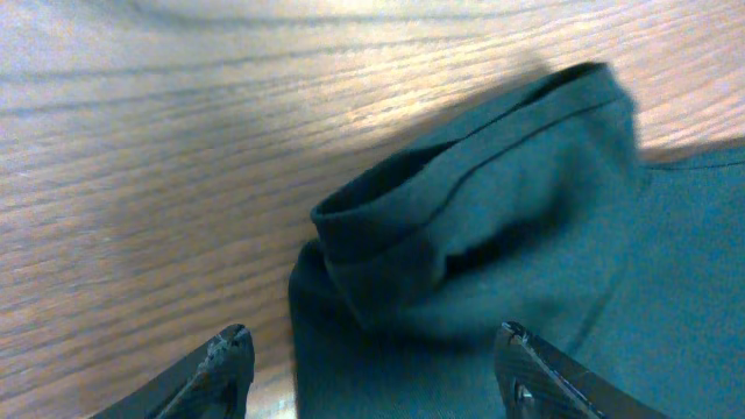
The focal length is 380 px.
How far ahead, along the approach direction, is the olive cloth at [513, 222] from the gripper fingers in cm? Leave out the unit.
7
Exercise: find the lateral displacement from the fingertips to the olive cloth. Give it in cm.
6 right
